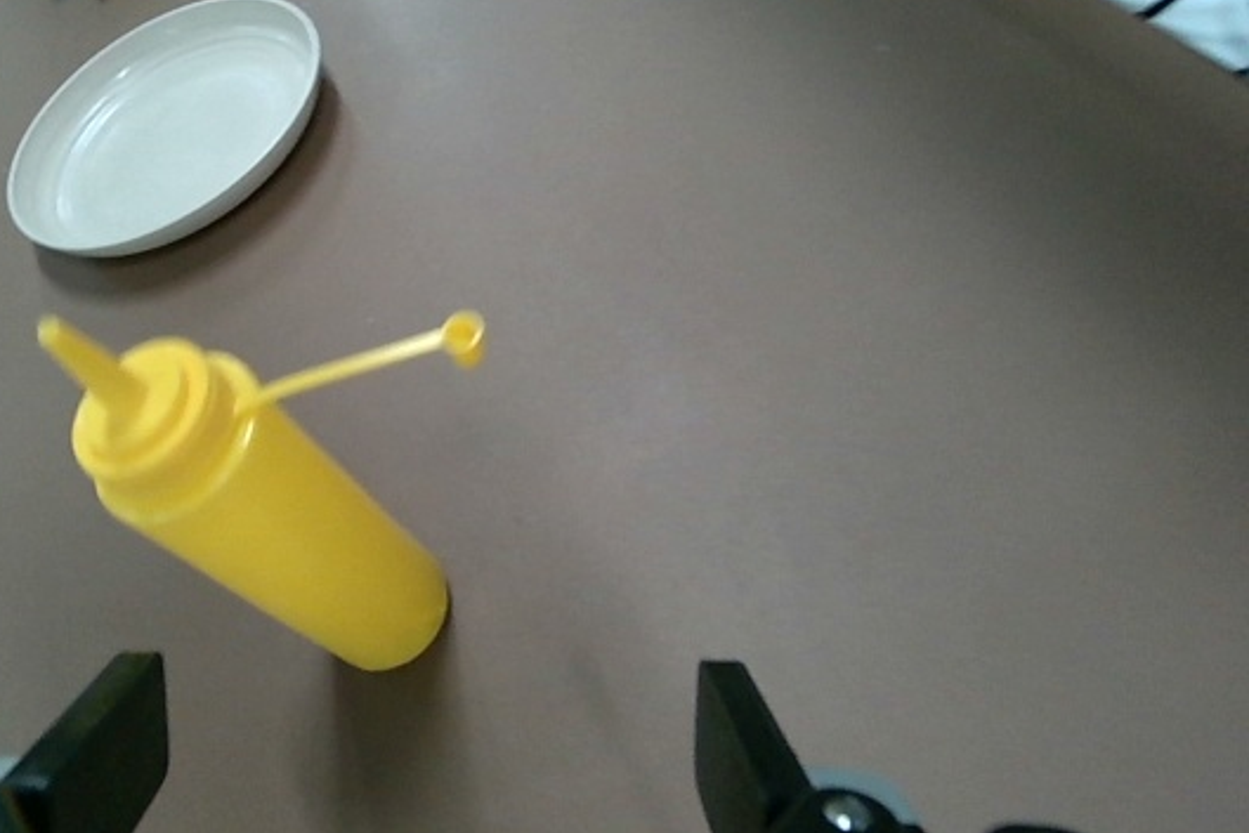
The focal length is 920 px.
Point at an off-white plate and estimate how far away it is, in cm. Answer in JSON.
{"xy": [166, 130], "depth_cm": 54.0}
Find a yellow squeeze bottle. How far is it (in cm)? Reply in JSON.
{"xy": [192, 454], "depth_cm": 21.2}
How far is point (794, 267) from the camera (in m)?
0.361
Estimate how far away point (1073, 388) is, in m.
0.302
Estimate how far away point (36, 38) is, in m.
0.670
